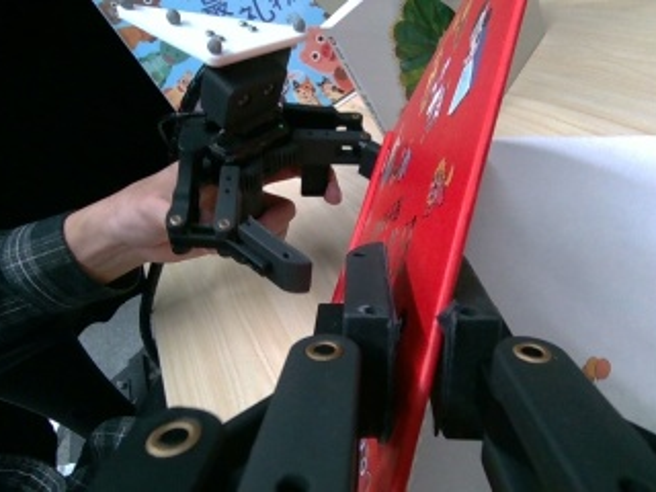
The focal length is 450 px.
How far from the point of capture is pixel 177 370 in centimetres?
35.3

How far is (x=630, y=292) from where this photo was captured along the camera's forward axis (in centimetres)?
20.8

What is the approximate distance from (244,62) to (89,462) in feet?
1.250

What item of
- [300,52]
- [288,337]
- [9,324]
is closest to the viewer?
[288,337]

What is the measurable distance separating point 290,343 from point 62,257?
0.546 ft

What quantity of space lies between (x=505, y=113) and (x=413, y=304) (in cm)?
31.0

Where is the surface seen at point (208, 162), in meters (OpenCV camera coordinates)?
(-0.065, -0.045, 0.247)

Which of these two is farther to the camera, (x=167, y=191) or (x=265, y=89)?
(x=167, y=191)

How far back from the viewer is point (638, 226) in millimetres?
227

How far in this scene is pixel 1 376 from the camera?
432 mm

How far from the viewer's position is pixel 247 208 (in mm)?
243

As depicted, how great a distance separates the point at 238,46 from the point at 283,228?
132 millimetres

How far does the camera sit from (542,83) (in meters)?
0.347

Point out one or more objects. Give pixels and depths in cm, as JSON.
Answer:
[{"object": "white page", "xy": [630, 269], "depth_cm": 21.4}]

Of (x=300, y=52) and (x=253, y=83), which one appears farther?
(x=300, y=52)

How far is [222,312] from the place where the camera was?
0.371 m

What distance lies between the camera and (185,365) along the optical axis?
35.0 cm

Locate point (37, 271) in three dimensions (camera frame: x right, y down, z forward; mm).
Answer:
(-197, 17, 317)
